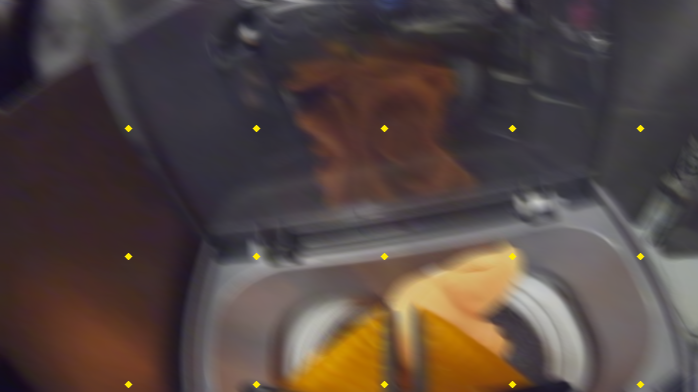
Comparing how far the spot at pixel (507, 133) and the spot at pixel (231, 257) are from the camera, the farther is the spot at pixel (231, 257).
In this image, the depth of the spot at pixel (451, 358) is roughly 9.5 cm.
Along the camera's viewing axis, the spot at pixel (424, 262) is 20.1 cm out.
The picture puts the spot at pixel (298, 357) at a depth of 19.0 cm.
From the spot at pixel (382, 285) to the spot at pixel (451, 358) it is 12.0 cm.
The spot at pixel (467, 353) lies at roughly 9.6 cm from the camera.
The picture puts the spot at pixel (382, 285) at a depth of 21.4 cm.
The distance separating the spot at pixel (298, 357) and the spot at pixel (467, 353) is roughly 13.7 cm.
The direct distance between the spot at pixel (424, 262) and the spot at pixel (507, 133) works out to 11.9 cm.
